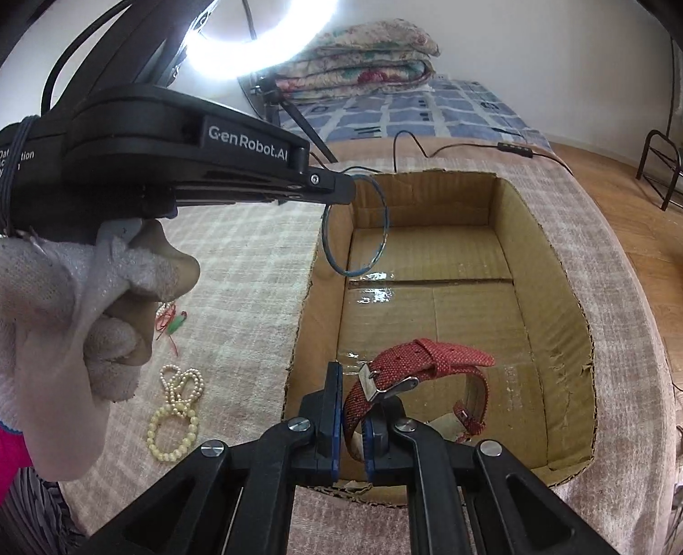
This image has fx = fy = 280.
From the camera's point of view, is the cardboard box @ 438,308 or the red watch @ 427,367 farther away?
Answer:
The cardboard box
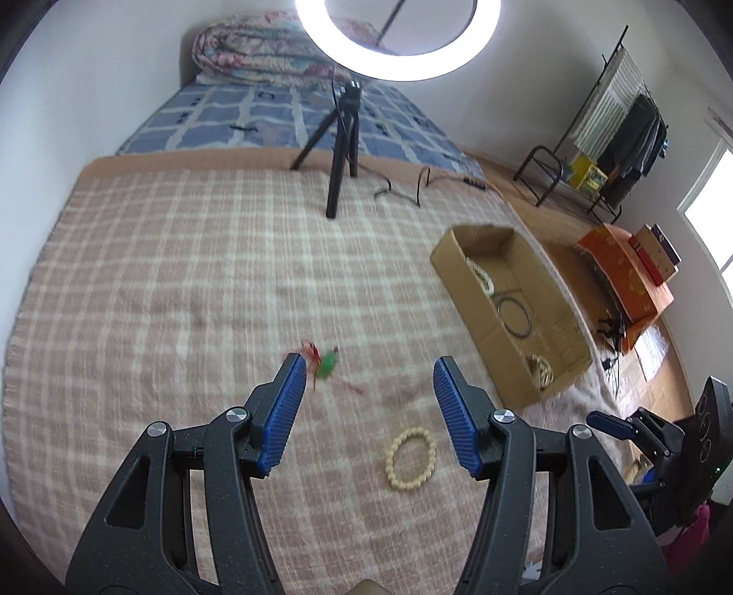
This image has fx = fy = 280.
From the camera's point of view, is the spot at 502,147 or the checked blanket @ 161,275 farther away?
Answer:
The spot at 502,147
